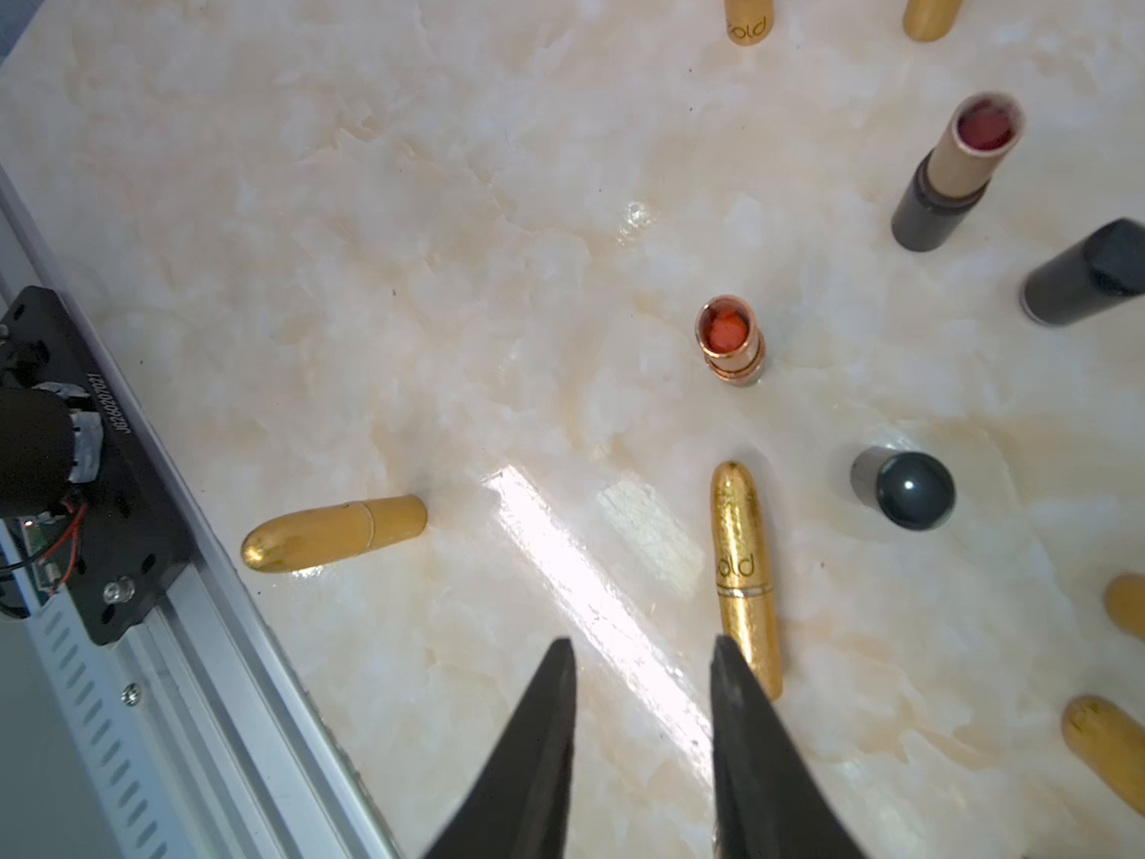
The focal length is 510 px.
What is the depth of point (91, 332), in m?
0.300
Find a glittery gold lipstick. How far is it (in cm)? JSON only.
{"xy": [303, 539], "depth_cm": 17.0}
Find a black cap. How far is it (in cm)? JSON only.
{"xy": [914, 482], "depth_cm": 13.5}
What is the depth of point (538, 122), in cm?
23.4
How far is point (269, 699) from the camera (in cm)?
24.0
